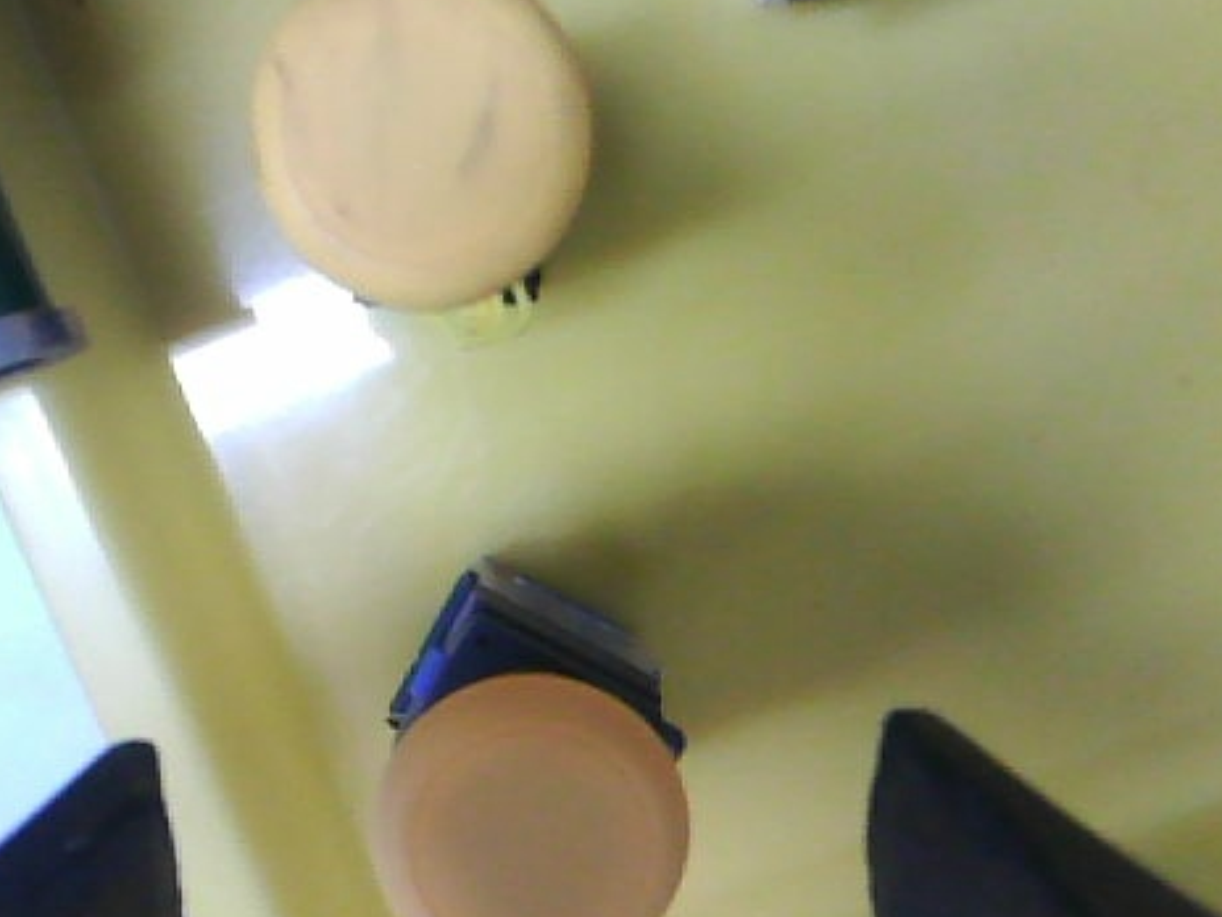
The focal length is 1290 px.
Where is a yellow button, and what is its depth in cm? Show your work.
Pixel: (422, 96)
Edge pixels: (254, 130), (588, 130)
Apparent size = 588 - 254 = 334 px
Actual size ≈ 3.8 cm
Depth = focal length · actual size / apparent size = 1290 · 3.8 / 334 = 14.7 cm
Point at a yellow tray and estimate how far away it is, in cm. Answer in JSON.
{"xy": [930, 380], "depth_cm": 22.3}
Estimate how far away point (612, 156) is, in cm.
21.9
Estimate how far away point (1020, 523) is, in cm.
22.6
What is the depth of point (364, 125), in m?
0.145
